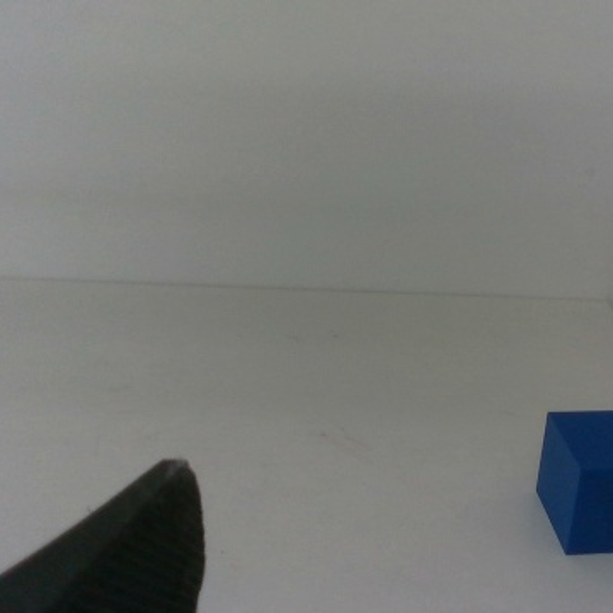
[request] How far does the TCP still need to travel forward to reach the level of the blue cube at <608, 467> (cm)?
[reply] 20.8 cm forward.
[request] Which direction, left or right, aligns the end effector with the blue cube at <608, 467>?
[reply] That's right.
